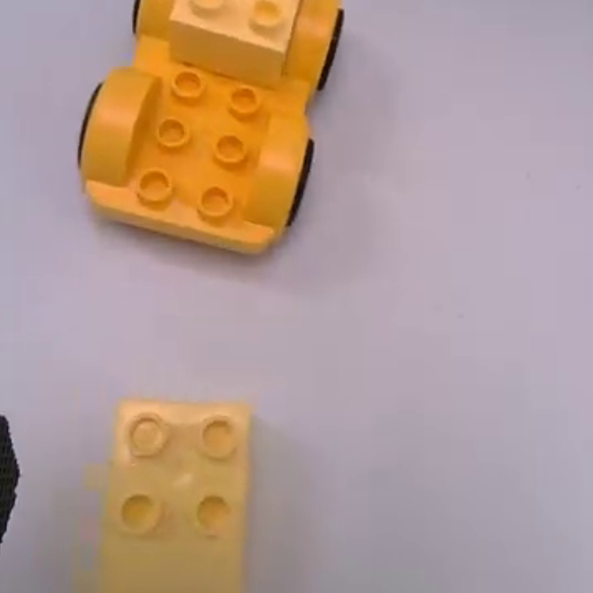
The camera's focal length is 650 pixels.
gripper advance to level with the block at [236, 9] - 11.3 cm
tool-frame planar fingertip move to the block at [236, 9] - 2.4 cm to the left, 4.4 cm up
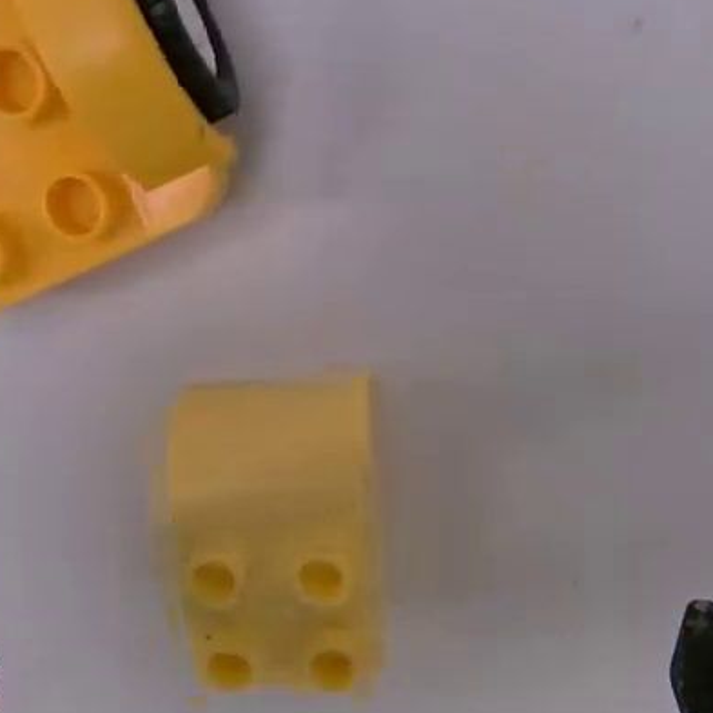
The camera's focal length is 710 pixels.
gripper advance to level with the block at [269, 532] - 1.4 cm
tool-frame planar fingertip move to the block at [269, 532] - 0.9 cm to the left, 0.8 cm up
